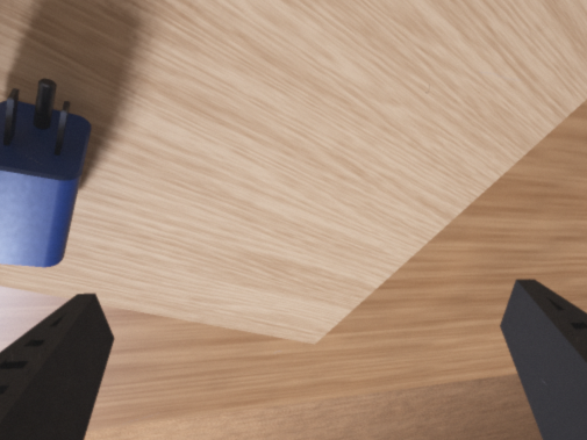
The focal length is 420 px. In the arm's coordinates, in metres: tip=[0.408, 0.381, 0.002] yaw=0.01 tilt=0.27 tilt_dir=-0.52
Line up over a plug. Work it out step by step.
Plug: at (24, 181)
Where the gripper would land: (237, 89)
Error right in the picture: about -0.065 m
Error up in the picture: about 0.001 m
Picture right, in the arm's axes = (cos(yaw), sin(yaw)) = (cos(0.01), sin(0.01)) = (1.000, 0.010)
Picture up, in the arm's axes = (-sin(yaw), cos(yaw)) = (-0.010, 1.000)
Move = error right * picture right + error up * picture up = -0.065 * (1.000, 0.010) + 0.001 * (-0.010, 1.000) = (-0.065, 0.000) m
Goal = tip + move = (0.408, 0.381) + (-0.065, 0.000) = (0.343, 0.381) m
Length of the move = sqrt((-0.065)^2 + 0.000^2) = 0.065 m
Lined up before moving (within 0.02 m)? 0.065 >= 0.02, so no
